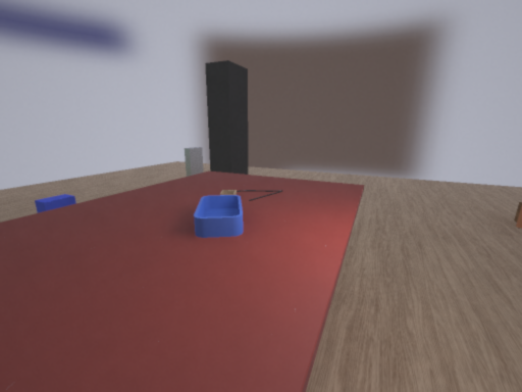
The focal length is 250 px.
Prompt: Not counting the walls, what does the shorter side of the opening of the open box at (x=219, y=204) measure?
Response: 12 centimetres

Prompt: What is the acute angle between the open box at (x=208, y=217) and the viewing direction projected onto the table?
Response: 7°

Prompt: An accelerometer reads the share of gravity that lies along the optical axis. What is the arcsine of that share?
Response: 15°

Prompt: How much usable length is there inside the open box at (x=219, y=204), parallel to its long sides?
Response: 23 centimetres

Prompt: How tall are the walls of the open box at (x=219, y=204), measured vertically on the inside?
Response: 5 centimetres

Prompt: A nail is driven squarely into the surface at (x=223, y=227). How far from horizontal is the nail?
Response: 0°

